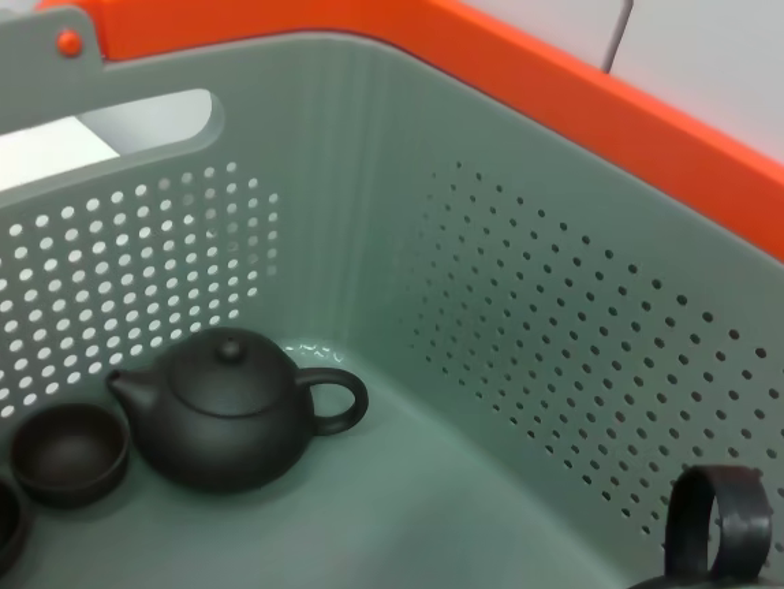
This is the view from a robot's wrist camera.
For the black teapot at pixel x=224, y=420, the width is 9 centimetres.
